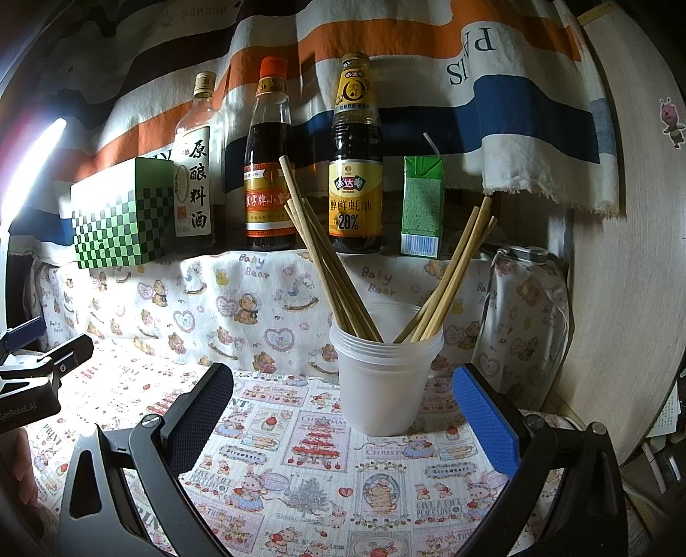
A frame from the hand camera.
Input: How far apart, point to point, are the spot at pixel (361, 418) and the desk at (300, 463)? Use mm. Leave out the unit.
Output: 68
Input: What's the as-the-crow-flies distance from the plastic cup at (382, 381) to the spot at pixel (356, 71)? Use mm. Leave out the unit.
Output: 317
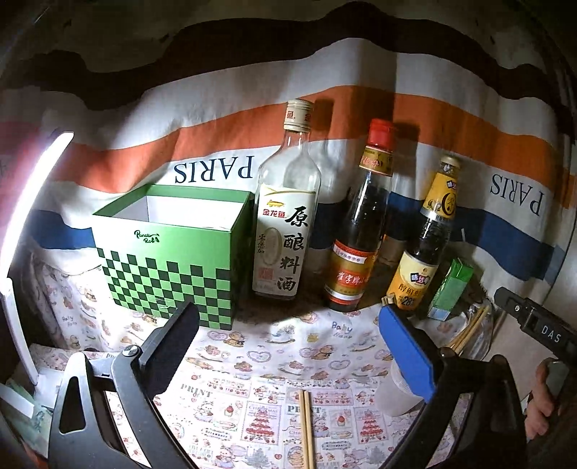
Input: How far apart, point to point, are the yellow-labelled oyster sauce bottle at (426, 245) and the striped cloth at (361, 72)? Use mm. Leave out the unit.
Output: 231
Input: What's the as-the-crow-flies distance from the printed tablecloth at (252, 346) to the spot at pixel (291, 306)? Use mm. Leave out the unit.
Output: 84
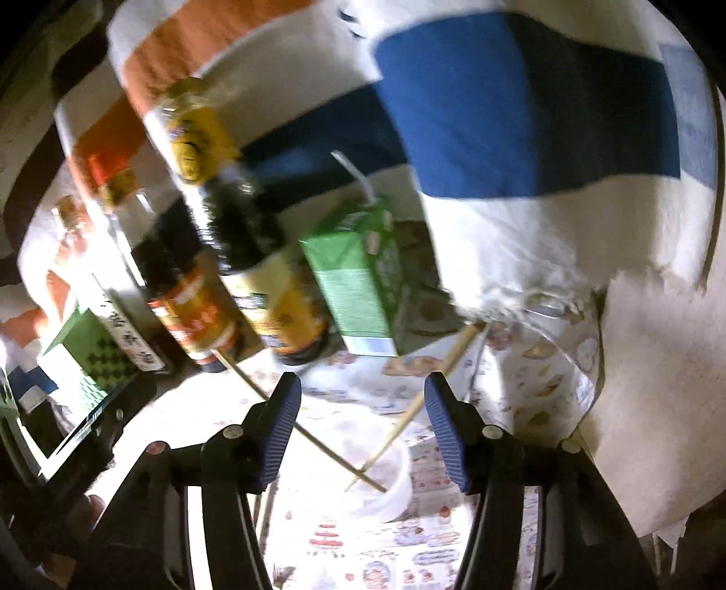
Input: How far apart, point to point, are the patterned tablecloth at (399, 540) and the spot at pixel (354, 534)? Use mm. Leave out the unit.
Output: 49
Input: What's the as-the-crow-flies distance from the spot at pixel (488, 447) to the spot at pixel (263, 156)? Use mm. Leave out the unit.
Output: 223
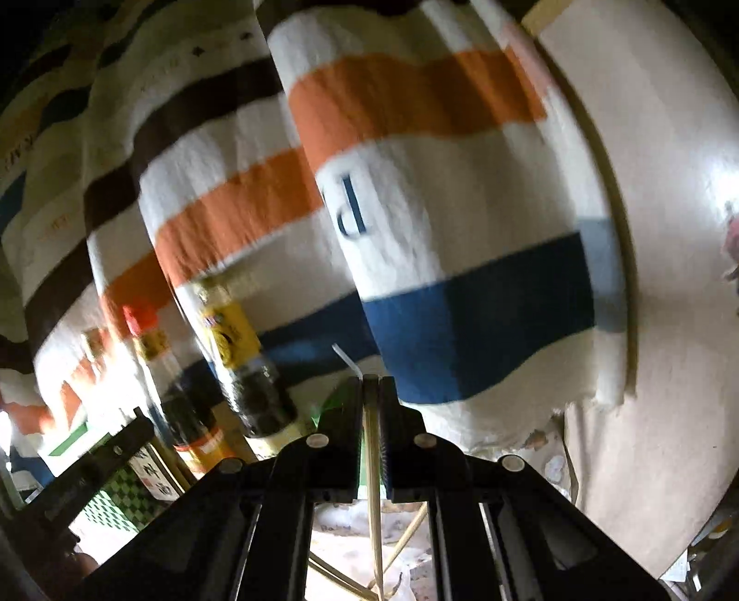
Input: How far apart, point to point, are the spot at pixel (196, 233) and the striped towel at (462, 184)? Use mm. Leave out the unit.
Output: 224
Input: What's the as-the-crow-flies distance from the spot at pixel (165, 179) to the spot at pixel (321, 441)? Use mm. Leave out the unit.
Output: 272
